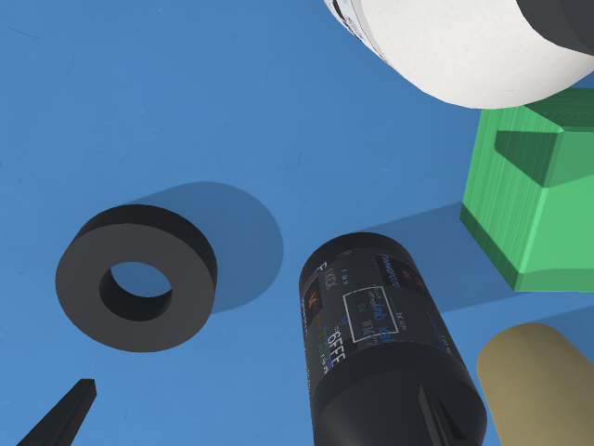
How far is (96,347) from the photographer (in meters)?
0.264

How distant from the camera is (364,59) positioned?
0.205 m

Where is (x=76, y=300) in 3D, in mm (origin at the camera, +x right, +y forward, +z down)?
(-98, 228, 35)

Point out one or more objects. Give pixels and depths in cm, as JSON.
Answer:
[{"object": "bottle", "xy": [377, 347], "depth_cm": 17.1}, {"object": "block", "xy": [535, 192], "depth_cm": 17.2}, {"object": "cup", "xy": [537, 387], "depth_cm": 23.2}]

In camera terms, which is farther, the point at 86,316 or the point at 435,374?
the point at 86,316

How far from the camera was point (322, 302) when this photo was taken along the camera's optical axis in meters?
0.208

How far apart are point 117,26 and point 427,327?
0.529 ft

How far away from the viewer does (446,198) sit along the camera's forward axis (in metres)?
0.235

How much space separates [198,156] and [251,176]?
0.024 m

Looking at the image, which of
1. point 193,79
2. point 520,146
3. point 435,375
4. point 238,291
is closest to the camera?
point 435,375

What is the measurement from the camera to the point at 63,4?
0.190 meters

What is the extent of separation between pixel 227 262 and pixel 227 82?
8.5 centimetres

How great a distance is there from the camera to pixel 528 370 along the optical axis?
242 mm

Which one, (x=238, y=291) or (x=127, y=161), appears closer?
(x=127, y=161)

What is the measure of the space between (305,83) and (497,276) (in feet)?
0.450

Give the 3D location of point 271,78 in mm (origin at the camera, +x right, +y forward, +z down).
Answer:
(-10, 207, -58)

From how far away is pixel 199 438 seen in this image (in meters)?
0.298

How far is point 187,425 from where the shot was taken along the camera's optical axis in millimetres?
293
